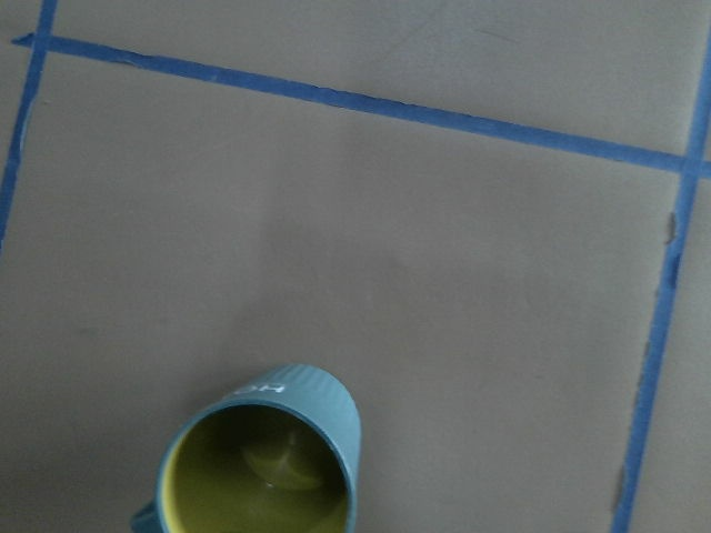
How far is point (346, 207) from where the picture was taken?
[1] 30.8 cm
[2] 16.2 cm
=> [1]
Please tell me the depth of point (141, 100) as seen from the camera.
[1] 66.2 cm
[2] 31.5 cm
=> [2]
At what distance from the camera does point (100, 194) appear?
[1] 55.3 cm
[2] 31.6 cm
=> [2]
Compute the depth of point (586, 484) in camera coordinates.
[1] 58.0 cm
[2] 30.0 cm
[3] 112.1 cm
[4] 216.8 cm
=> [2]
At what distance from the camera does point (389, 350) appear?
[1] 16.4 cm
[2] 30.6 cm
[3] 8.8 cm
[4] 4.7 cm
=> [2]
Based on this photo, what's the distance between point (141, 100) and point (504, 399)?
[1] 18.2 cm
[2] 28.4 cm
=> [2]
